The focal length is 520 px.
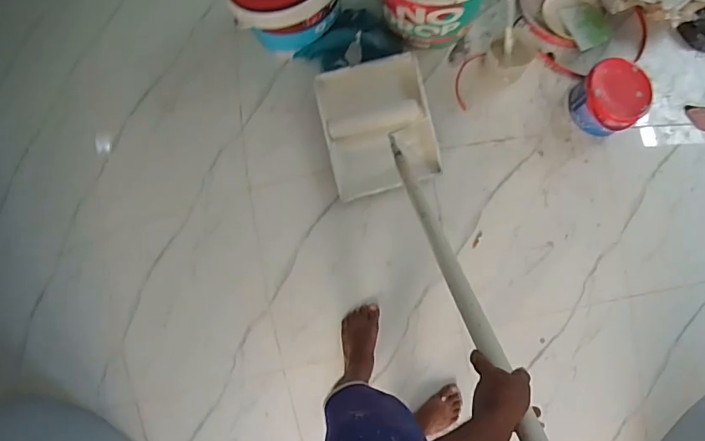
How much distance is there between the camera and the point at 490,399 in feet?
1.76

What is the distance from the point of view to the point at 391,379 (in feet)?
4.32

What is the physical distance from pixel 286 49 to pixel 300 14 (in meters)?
0.18

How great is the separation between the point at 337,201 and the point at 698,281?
3.492ft

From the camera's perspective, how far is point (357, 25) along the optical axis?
1.43 m

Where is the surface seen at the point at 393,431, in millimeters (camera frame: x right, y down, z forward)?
(56, 318, 739)

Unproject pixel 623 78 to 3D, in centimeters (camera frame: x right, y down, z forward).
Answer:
(65.0, -39.4, 115.1)

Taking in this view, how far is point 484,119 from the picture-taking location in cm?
136.6

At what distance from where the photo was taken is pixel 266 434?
52.46 inches

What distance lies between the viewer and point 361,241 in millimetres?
1366

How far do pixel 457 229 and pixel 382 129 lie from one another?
1.108ft

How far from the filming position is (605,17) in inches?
52.85

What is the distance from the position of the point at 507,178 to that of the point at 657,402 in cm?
78.9

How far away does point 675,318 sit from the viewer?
1.26m

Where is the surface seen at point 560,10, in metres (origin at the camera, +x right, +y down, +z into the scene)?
(0.557, -0.655, 1.360)

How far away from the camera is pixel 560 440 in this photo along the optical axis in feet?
4.11
